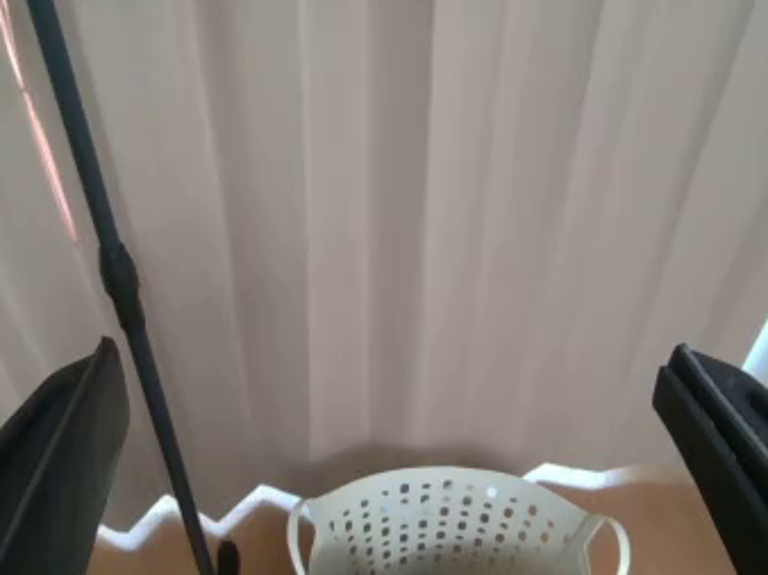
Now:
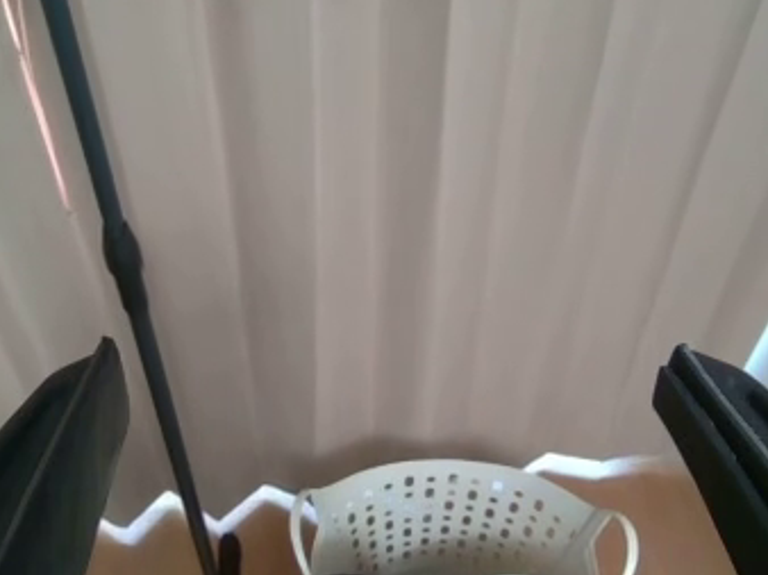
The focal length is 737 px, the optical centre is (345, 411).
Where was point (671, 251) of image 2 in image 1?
[660, 258]
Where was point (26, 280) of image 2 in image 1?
[23, 296]
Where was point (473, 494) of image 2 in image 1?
[468, 500]
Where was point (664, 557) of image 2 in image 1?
[659, 561]
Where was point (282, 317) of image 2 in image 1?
[277, 328]
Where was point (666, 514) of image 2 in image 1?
[663, 520]
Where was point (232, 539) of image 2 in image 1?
[231, 547]
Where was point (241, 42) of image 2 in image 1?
[234, 61]
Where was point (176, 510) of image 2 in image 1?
[174, 515]
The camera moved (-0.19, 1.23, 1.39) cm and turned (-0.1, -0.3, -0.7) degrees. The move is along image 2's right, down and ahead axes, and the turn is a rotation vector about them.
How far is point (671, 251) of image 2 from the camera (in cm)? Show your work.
In image 1: (660, 258)
Lens distortion: small
With the camera's turn undone = (660, 258) rotated by (0.1, 0.3, 0.7) degrees = (667, 260)
Disparity in y = 260 - 251 = 9 px, too small to triangulate
Depth ≈ 115.2 cm
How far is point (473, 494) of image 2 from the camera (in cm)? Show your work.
In image 1: (468, 500)
Lens distortion: small
With the camera's turn undone = (468, 500) rotated by (0.1, 0.3, 0.7) degrees = (471, 500)
Disparity in y = 500 - 494 = 6 px, too small to triangulate
Depth ≈ 123.2 cm
